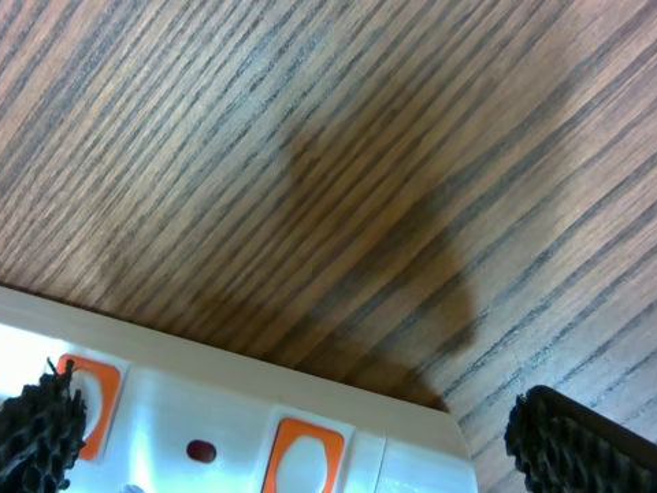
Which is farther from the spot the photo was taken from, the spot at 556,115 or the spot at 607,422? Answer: The spot at 556,115
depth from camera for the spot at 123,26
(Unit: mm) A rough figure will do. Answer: Approx. 99 millimetres
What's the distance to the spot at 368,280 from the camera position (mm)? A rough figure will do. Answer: Approx. 111 millimetres
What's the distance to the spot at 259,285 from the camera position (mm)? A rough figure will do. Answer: Approx. 113 millimetres
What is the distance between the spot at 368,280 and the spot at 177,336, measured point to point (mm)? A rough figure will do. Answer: Approx. 53 millimetres
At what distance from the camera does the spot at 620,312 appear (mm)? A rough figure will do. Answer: Approx. 111 millimetres
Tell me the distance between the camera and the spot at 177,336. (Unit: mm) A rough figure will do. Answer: Approx. 117 millimetres
